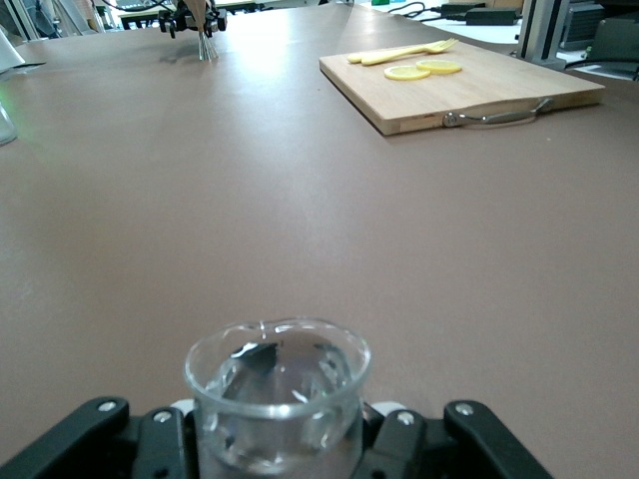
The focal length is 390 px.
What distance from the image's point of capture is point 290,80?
1.940 ft

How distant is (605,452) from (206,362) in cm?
15.6

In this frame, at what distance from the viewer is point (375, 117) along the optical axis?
1.274 feet

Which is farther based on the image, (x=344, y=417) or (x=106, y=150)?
(x=106, y=150)

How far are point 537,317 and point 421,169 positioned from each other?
0.542 feet

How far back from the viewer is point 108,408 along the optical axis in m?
0.102

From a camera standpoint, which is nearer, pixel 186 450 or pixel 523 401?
pixel 186 450

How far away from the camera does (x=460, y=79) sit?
0.455 meters

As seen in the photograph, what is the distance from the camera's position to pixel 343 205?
0.279 m

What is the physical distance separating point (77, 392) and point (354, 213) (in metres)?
0.187

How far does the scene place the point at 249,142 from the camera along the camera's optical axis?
1.300 ft

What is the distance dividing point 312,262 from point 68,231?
19.1cm

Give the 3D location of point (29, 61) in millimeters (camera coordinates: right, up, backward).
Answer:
(-759, 466, -993)

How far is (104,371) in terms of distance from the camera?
17.8cm

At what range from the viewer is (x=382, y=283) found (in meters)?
0.210

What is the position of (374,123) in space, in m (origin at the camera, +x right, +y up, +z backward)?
(0.054, 0.121, -0.396)

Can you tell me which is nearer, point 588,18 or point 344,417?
point 344,417

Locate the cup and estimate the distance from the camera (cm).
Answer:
(279,390), 13.8 cm
